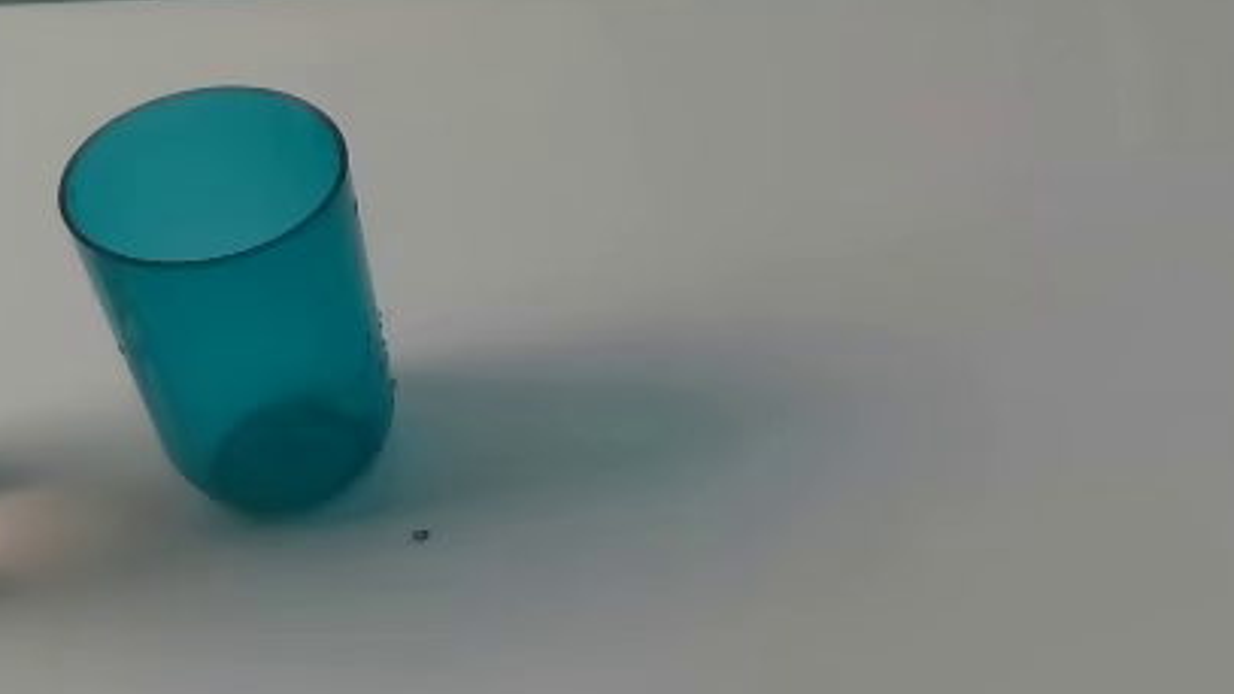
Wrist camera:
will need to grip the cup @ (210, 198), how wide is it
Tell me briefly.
Approximately 6.3 centimeters.

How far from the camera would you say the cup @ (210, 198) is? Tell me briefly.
Roughly 49.1 centimeters from the viewpoint.

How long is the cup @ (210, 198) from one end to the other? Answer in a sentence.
I'd guess 10.9 centimeters.

